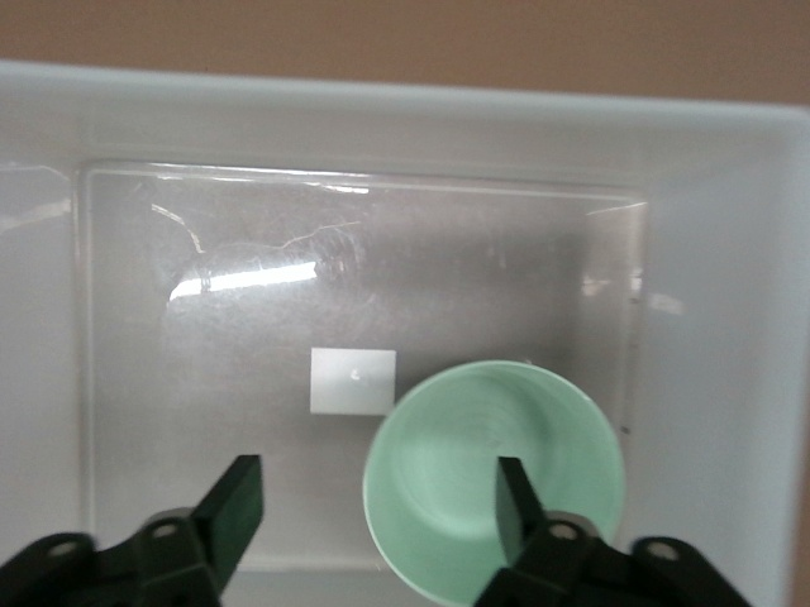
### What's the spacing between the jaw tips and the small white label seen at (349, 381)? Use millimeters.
101

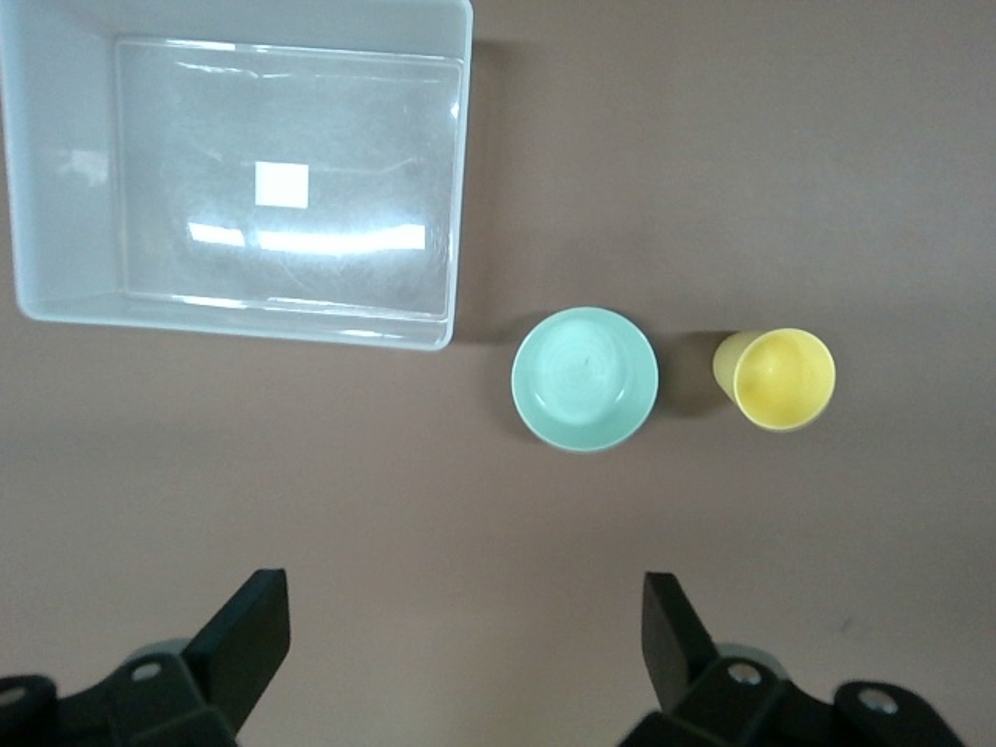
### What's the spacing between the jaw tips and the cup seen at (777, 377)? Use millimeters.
419

